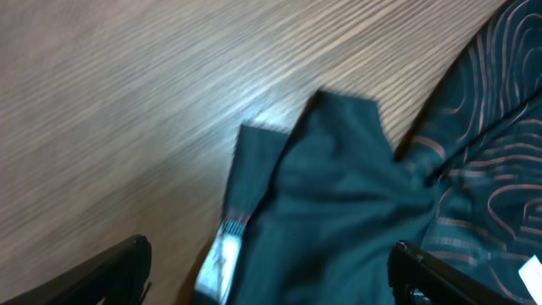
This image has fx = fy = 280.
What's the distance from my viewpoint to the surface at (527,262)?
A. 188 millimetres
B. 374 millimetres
A
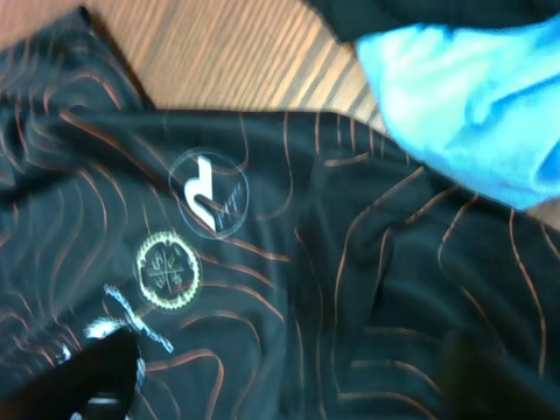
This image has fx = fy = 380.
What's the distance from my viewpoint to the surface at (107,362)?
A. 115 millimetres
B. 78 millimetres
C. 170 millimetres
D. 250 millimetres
B
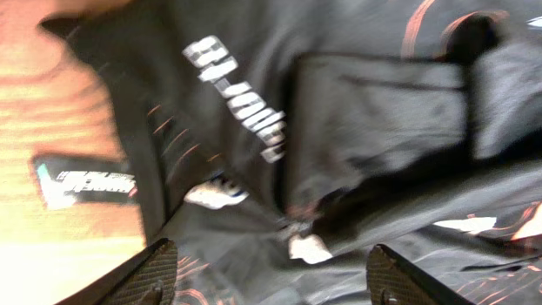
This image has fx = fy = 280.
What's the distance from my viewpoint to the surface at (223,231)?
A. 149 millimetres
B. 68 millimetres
A
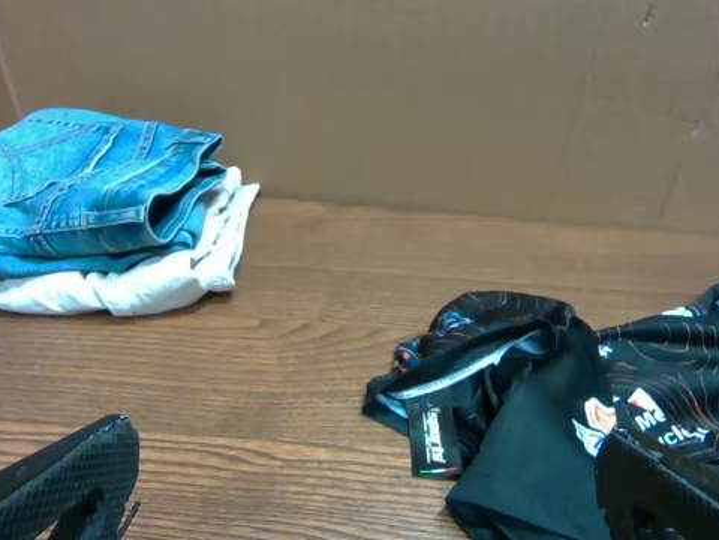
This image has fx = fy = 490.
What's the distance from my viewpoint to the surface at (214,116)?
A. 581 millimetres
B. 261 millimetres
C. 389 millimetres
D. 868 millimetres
A
